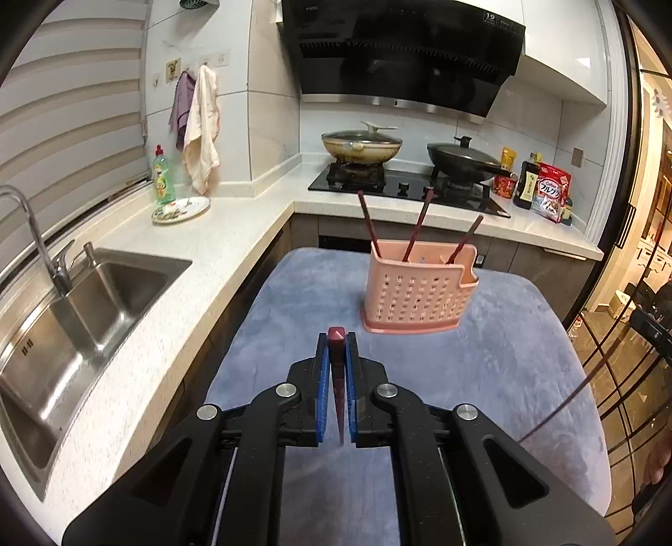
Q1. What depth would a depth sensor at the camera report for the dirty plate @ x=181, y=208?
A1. It's about 70.5 centimetres away.

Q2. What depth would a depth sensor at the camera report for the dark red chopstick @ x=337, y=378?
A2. It's about 12.0 centimetres away.

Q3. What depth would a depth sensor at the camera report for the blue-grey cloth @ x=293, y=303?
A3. It's about 48.4 centimetres away.

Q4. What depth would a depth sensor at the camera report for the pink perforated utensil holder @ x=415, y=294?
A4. It's about 38.4 centimetres away.

